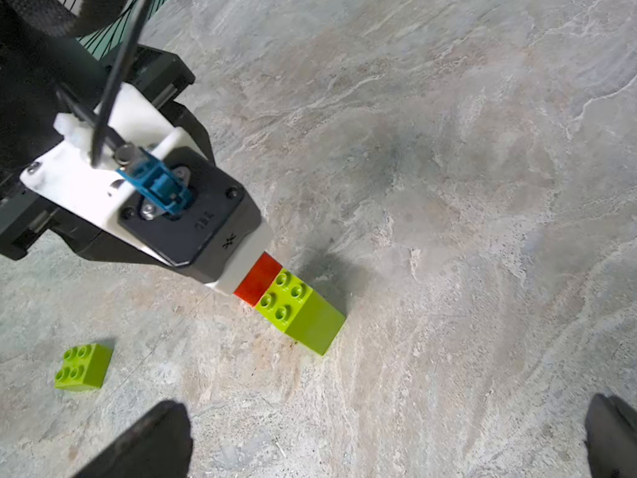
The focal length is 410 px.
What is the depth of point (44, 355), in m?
0.39
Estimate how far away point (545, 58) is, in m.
0.38
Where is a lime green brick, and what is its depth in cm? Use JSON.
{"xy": [80, 374], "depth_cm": 34.7}
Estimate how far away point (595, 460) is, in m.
0.10
